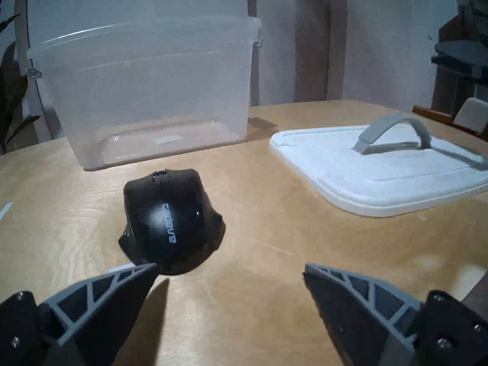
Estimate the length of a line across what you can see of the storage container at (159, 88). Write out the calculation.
Physical size ≈ 15.8 cm
Edge pixels: (141, 23), (166, 154)
Size in pixels = √((166 − 141)² + (154 − 23)²) = 133 px
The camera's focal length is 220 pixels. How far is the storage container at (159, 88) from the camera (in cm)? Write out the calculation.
Depth = focal length × physical size ÷ size in pixels = 220 × 15.8 ÷ 133 = 26.1 cm
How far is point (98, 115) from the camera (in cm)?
24.4
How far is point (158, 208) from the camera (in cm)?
13.2
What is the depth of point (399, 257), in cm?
13.2
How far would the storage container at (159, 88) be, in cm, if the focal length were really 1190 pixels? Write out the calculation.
Depth = focal length × physical size ÷ size in pixels = 1190 × 15.8 ÷ 133 = 141.4 cm
